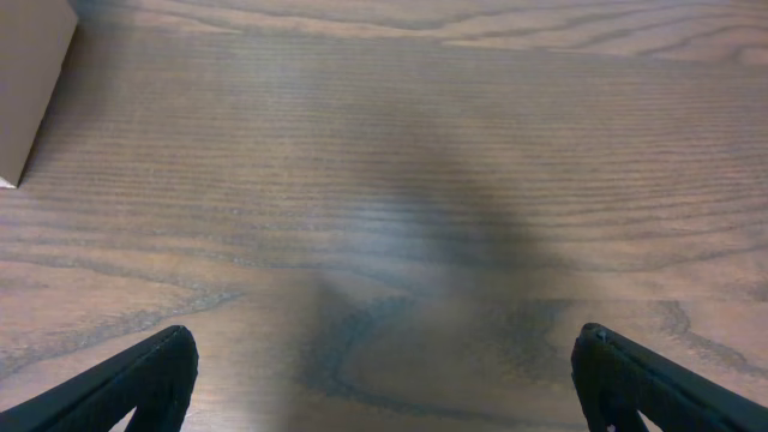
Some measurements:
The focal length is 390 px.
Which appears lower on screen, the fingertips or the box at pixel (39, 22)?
The fingertips.

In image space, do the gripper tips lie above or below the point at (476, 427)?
Above.

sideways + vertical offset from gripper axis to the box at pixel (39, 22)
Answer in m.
Left 0.196 metres, up 0.079 metres.

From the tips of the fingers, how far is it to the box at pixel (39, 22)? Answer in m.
Around 0.274 metres.

